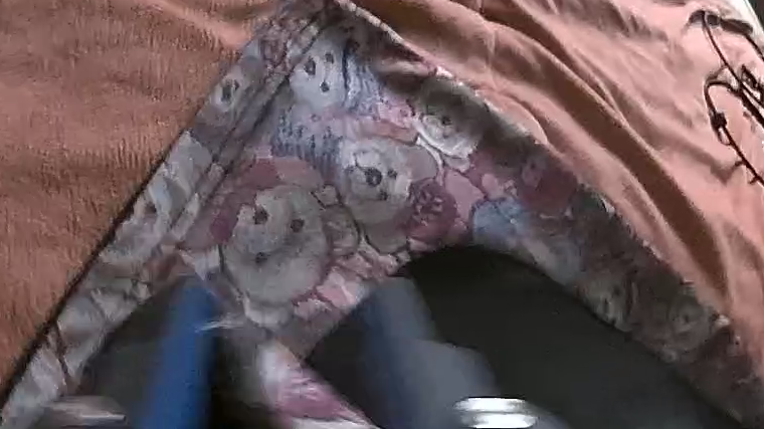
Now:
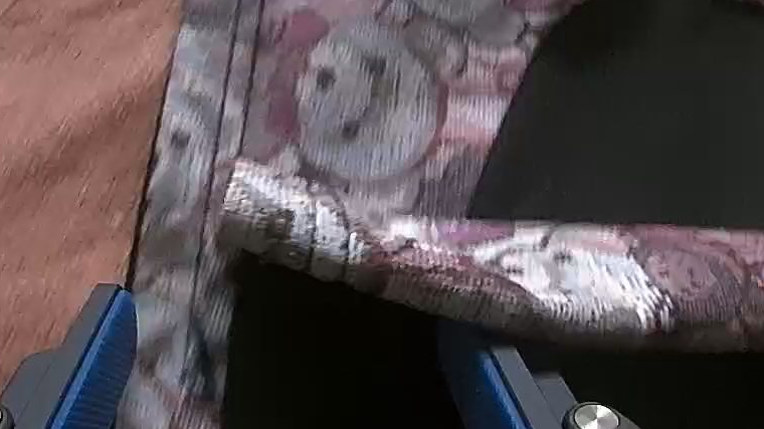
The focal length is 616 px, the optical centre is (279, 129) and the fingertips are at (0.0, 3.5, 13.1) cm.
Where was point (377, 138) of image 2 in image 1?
[275, 272]
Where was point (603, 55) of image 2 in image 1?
[448, 287]
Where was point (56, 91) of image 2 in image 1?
[76, 125]
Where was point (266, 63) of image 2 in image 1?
[227, 186]
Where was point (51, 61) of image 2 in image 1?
[82, 100]
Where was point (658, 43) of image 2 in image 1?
[491, 295]
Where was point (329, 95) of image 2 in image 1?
[257, 228]
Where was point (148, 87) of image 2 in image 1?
[142, 160]
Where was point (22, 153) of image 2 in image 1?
[31, 155]
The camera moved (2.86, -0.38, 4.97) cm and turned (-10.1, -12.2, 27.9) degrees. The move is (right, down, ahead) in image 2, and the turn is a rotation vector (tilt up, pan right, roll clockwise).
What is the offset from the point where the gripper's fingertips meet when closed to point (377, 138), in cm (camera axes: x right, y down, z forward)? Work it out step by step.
In image 1: (275, 272)
Lens distortion: small
Without the rotation = (275, 272) rotated by (10.1, 12.2, -27.9) degrees = (444, 121)
Shift in x = 444 - 377 = 67 px
Pixels from centre = 444 - 279 = 165 px
Depth = (focal length * move right - pixels from centre * move ahead) / shift = (616 * 2.86 - 165 * 4.97) / 67 = (1761.76 - 820.05) / 67 = 941.71 / 67 = 14.1 cm
Right of the camera = (x - centre x) * depth / focal length = (377 - 279) * 14.1 / 616 = 2.2 cm
Down from the camera = (y - centre y) * depth / focal length = (138 - 129) * 14.1 / 616 = 0.2 cm
Offset = (right, down, depth) - fingertips = (2.2, 0.2, 14.1) - (0.0, 3.5, 13.1) = (2.2, -3.3, 1.0) cm
If I closed now, would that point be between the fingertips? no
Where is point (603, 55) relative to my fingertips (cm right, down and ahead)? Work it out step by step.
In image 1: (448, 287)
Lens distortion: too large to triangulate
Depth ≈ 14.5 cm
Right of the camera ≈ 8.5 cm
Down from the camera ≈ -1.9 cm
Offset = (right, down, depth) - fingertips = (8.5, -1.9, 14.5) - (0.0, 3.5, 13.1) = (8.5, -5.4, 1.4) cm
If I closed now, would that point be between the fingertips? no
